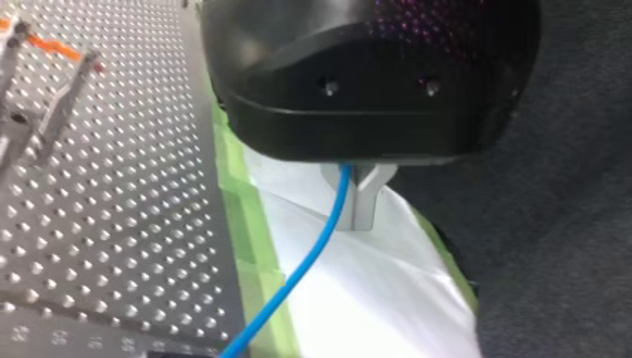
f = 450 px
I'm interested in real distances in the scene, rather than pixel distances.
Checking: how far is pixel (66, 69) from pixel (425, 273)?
51.8 cm

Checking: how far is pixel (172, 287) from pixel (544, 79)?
62.7 cm

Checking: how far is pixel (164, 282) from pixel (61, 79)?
22.6 cm

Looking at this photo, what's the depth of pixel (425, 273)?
66.8 cm

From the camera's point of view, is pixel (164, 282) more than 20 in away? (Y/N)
N

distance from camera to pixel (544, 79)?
69.7 cm

